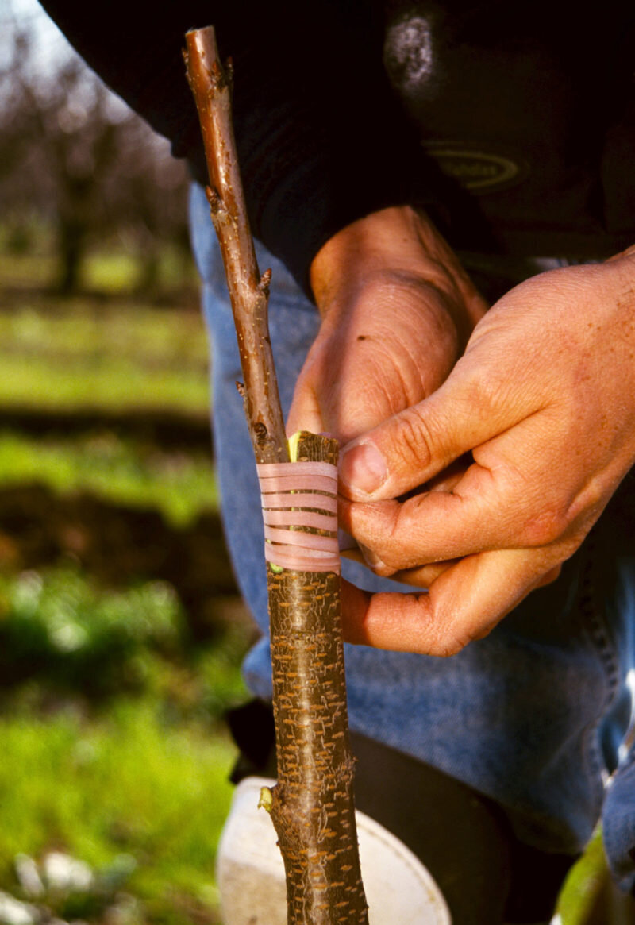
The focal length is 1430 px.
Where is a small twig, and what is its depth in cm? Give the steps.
Location: (236, 245)
Endpoints: (200, 31), (274, 460)
Size in the image = sqrt((274 - 200)^2 + (460 - 31)^2) = 435 px
Physical size ≈ 14.0 cm
Depth = focal length * physical size / size in the image = 1430 * 14.0 / 435 = 46.0 cm
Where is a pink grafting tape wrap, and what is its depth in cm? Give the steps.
Location: (299, 514)
Endpoints: (292, 463), (308, 571)
Size in the image = sqrt((308 - 292)^2 + (571 - 463)^2) = 109 px
Physical size ≈ 3.6 cm
Depth = focal length * physical size / size in the image = 1430 * 3.6 / 109 = 47.2 cm
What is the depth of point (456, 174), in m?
0.63
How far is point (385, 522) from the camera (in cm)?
49.2
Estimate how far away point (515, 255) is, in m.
0.64
